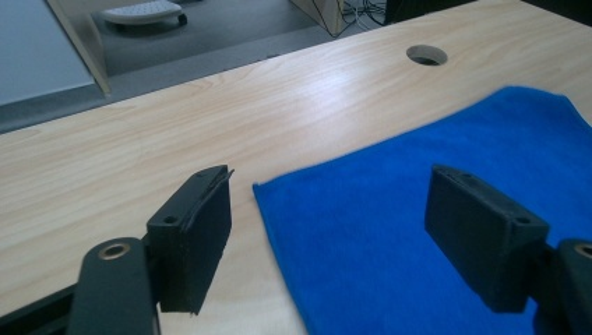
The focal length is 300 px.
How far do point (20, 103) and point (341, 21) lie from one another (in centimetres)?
146.4

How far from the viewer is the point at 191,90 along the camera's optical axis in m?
0.326

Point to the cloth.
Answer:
(432, 244)

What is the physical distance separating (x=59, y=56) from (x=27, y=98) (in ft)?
0.709

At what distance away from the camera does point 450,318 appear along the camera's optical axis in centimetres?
17.5

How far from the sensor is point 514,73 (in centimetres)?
34.4

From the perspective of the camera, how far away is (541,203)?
223 millimetres

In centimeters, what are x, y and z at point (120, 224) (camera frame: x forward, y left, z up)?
(22.0, 12.9, -4.1)

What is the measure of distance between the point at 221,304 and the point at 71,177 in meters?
0.171

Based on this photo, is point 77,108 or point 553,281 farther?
point 77,108

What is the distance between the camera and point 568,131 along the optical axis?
0.274m

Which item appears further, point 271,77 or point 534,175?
point 271,77

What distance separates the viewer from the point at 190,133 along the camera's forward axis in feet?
0.926

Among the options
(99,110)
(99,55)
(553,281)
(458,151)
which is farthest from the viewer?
(99,55)

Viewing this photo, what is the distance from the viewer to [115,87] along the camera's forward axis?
1301 mm

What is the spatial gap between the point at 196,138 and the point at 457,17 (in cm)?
41.0

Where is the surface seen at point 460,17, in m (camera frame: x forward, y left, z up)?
(0.437, -0.238, 0.218)

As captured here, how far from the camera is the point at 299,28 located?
64.34 inches
